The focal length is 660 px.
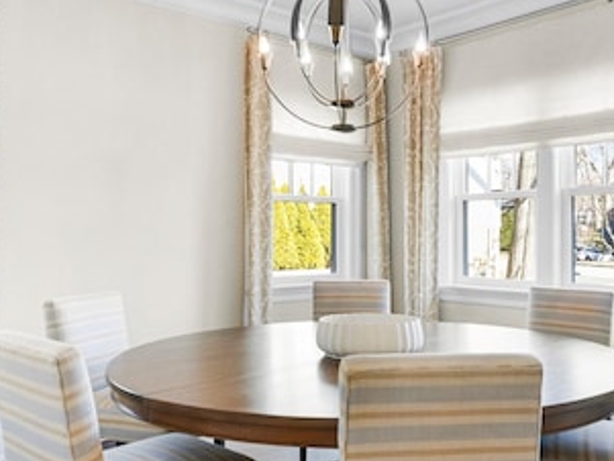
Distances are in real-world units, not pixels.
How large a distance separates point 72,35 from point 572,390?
126 inches

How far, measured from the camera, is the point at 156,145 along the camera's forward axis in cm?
404

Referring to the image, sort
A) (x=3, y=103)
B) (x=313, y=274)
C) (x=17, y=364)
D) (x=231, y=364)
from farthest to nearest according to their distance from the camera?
(x=313, y=274) → (x=3, y=103) → (x=231, y=364) → (x=17, y=364)

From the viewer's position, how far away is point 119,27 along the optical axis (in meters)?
3.91

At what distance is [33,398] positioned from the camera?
162 centimetres

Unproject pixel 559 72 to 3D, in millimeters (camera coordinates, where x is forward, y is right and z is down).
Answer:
(4028, 1554, -963)

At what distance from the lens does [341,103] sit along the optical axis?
7.35ft

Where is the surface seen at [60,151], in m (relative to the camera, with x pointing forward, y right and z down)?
(3.66, -1.34, -0.42)

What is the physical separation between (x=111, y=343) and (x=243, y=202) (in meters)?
1.72

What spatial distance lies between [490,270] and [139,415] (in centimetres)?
339

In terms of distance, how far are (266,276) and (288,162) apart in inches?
38.1

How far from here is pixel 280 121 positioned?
15.1 ft

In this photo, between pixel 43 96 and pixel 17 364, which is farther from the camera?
pixel 43 96

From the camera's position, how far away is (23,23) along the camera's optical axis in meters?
3.57

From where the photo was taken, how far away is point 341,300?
357 centimetres

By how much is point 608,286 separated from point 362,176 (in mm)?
2049

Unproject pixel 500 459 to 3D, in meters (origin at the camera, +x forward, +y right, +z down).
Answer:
(1.40, 0.43, 0.51)

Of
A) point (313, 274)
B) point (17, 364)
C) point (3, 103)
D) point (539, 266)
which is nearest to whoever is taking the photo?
point (17, 364)

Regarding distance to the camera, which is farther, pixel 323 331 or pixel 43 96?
pixel 43 96

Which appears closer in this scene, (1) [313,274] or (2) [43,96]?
(2) [43,96]

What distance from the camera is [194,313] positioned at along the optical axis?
13.8 feet

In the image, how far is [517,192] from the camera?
442 cm

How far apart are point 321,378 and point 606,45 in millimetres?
2939
